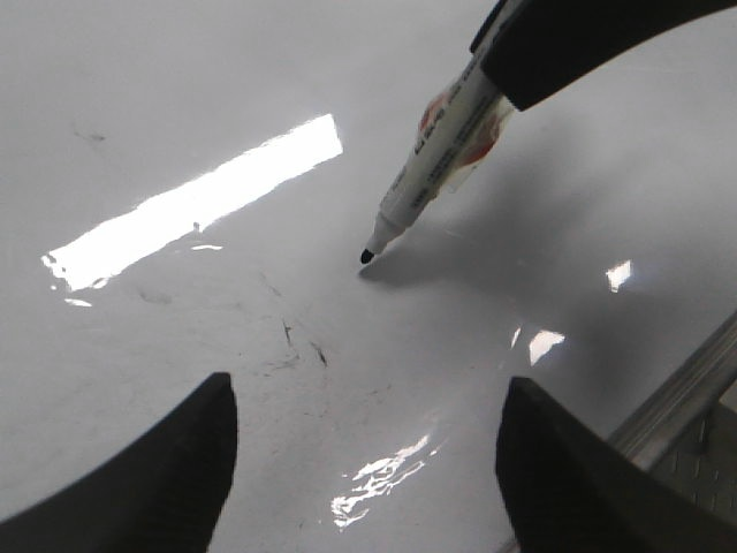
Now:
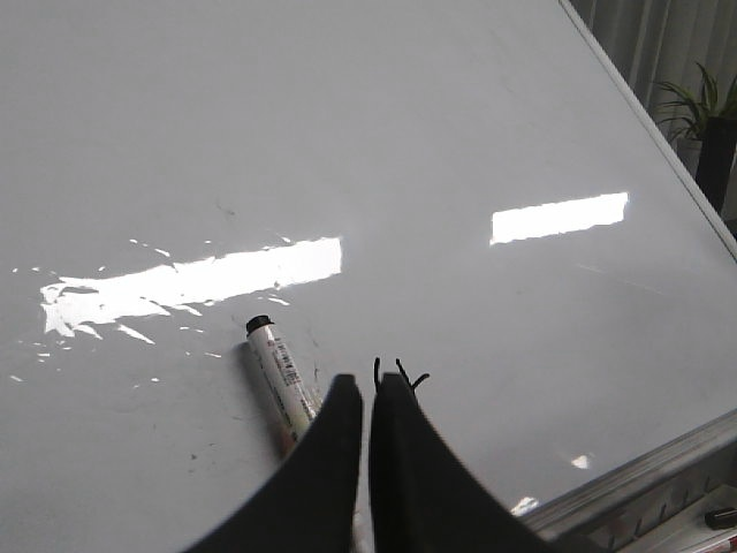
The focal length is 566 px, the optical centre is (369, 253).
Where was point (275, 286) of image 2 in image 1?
[196, 227]
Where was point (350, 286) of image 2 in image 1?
[306, 195]
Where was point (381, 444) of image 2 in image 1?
on the gripper
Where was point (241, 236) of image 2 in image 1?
[123, 170]
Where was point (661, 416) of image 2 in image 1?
out of view
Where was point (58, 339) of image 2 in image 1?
out of view
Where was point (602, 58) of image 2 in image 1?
out of view
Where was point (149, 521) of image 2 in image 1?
out of view
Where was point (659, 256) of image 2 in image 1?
[712, 26]
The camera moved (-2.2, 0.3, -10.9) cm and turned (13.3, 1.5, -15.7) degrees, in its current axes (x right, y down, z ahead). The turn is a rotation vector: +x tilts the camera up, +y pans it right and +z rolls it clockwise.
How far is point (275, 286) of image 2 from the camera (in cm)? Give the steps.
Match in image 1: (196, 227)
Lens distortion: small
Without the rotation = (196, 227) rotated by (-13.3, -1.5, 15.7) degrees = (174, 309)
Shift in x = 174 − 275 = -101 px
Pixels from centre = 174 − 369 = -195 px
Depth = (focal length × move right − pixels from centre × move ahead) ÷ shift = (566 × (-2.2) − (-195) × (-10.9)) ÷ (-101) = (-1245.2 − 2125.5) ÷ (-101) = -3370.7 ÷ (-101) = 33.4 cm
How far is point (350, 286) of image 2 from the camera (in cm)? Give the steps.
Match in image 1: (306, 195)
Lens distortion: small
Without the rotation = (306, 195) rotated by (-13.3, -1.5, 15.7) degrees = (291, 308)
Shift in x = 291 − 350 = -59 px
Pixels from centre = 291 − 369 = -78 px
Depth = (focal length × move right − pixels from centre × move ahead) ÷ shift = (566 × (-2.2) − (-78) × (-10.9)) ÷ (-59) = (-1245.2 − 850.2) ÷ (-59) = -2095.4 ÷ (-59) = 35.5 cm
